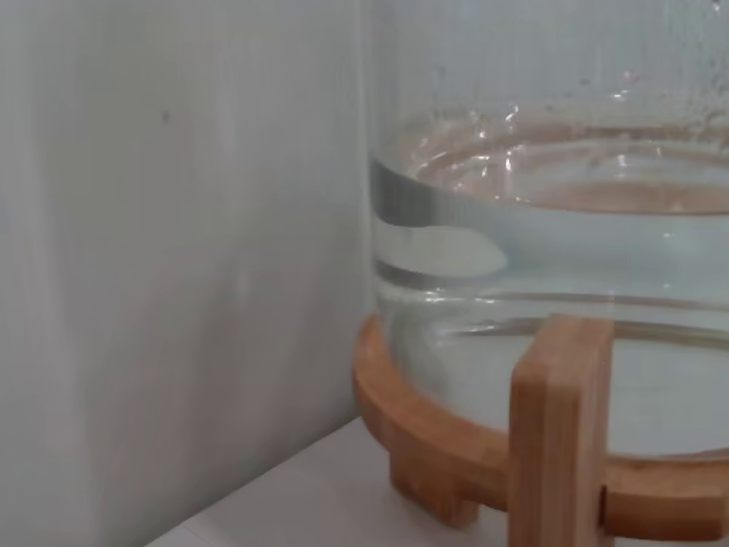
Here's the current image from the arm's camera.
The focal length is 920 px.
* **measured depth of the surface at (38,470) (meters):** 0.323
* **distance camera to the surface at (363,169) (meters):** 0.414
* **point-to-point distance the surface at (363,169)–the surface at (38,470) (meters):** 0.187
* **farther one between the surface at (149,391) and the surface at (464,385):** surface at (149,391)
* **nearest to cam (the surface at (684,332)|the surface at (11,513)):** surface at (684,332)
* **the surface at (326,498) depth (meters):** 0.378
